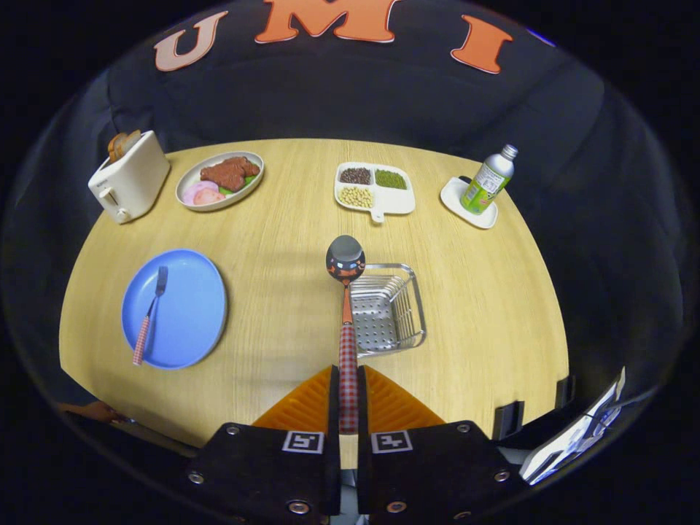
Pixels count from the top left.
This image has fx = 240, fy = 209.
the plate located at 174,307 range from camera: 29 cm
